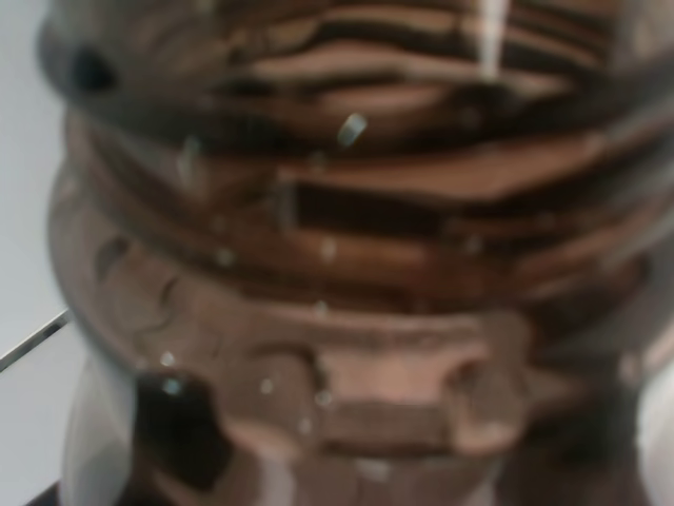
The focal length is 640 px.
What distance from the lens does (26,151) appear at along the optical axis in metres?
0.353
